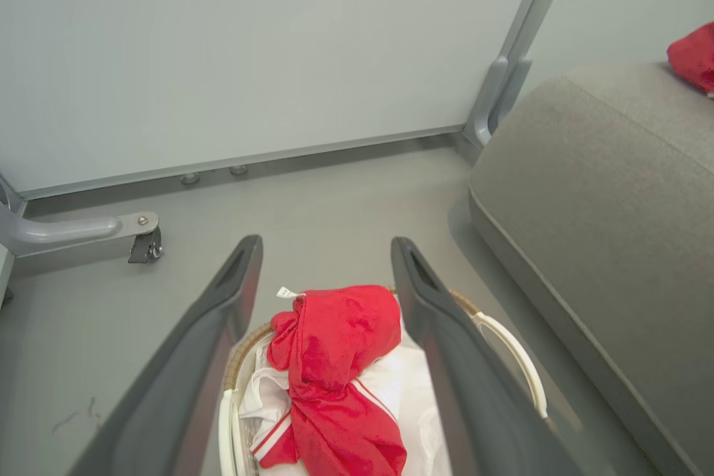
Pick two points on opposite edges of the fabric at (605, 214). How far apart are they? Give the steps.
True size ≈ 43.9 cm
Edges: (605, 66), (605, 397)
Size in pixels = 397 - 66 = 331 px
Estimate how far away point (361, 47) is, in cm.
56.2
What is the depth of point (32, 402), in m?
0.411
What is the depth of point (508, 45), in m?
0.661
